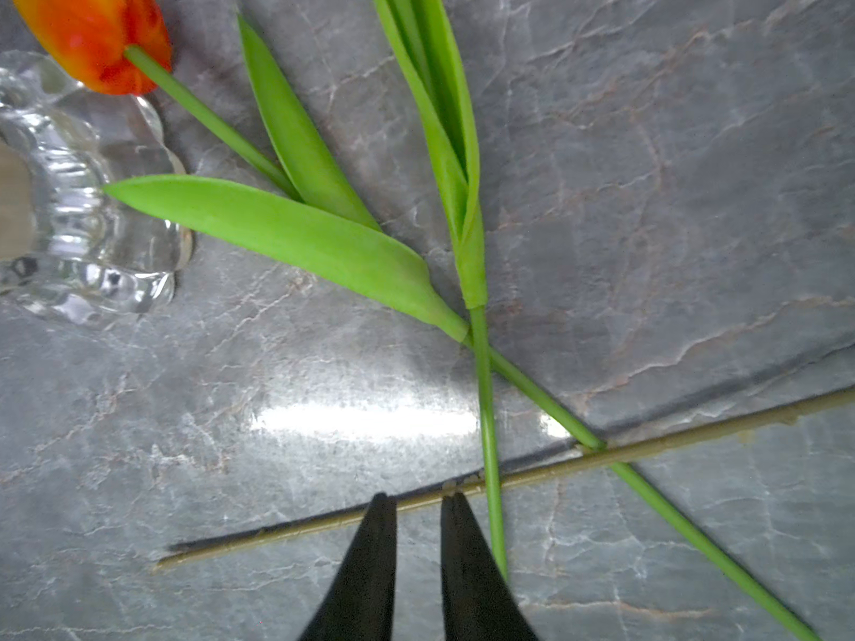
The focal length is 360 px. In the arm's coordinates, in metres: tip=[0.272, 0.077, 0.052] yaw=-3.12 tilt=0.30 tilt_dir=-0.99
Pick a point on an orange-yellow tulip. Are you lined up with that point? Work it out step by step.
Orange-yellow tulip: pixel (86, 32)
Where the gripper would land: (434, 430)
Gap right in the image ≈ -0.094 m
Gap up in the image ≈ 0.117 m
Image right, in the arm's axes = (cos(yaw), sin(yaw)) = (cos(-3.12), sin(-3.12)) = (-1.000, -0.022)
Image up, in the arm's axes = (-sin(yaw), cos(yaw)) = (0.022, -1.000)
Move = gap right * image right + gap up * image up = -0.094 * (-1.000, -0.022) + 0.117 * (0.022, -1.000) = (0.097, -0.115) m
Goal = tip + move = (0.272, 0.077) + (0.097, -0.115) = (0.369, -0.038) m
Length of the move = sqrt(0.097^2 + (-0.115)^2) = 0.150 m
Lined up (within 0.02 m)? 0.150 >= 0.02, so no
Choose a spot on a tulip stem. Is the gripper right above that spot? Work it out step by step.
Tulip stem: pixel (135, 54)
Where the gripper would land: (434, 430)
Gap right in the image ≈ -0.086 m
Gap up in the image ≈ 0.114 m
Image right, in the arm's axes = (cos(yaw), sin(yaw)) = (cos(-3.12), sin(-3.12)) = (-1.000, -0.022)
Image up, in the arm's axes = (-sin(yaw), cos(yaw)) = (0.022, -1.000)
Move = gap right * image right + gap up * image up = -0.086 * (-1.000, -0.022) + 0.114 * (0.022, -1.000) = (0.089, -0.112) m
Goal = tip + move = (0.272, 0.077) + (0.089, -0.112) = (0.361, -0.035) m
Length of the move = sqrt(0.089^2 + (-0.112)^2) = 0.143 m
Lined up (within 0.02 m)? 0.143 >= 0.02, so no
